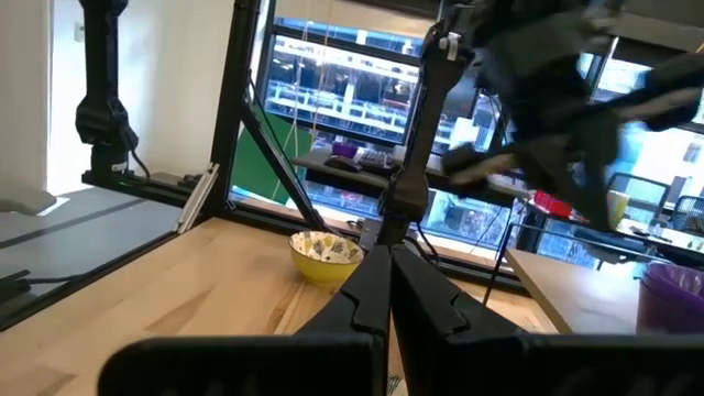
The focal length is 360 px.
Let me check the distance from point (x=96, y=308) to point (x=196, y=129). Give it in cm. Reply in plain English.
The segment joining point (x=96, y=308) and point (x=196, y=129) has a length of 317.6 cm.
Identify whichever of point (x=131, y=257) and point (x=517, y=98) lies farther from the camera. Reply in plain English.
In terms of distance to the camera, between point (x=131, y=257) and point (x=517, y=98) the larger belongs to point (x=131, y=257).
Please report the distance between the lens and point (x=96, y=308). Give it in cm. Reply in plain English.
In this image, the depth of point (x=96, y=308) is roughly 38.4 cm.
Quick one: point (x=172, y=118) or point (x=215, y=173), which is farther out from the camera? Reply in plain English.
Of point (x=215, y=173) and point (x=172, y=118), the one with the larger depth is point (x=172, y=118).
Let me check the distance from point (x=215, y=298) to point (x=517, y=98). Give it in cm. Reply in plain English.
Measured in 3D, the distance from point (x=215, y=298) to point (x=517, y=98) is 41.0 cm.
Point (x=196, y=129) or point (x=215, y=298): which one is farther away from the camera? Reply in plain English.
Between point (x=215, y=298) and point (x=196, y=129), the one that lies farther from the camera is point (x=196, y=129).
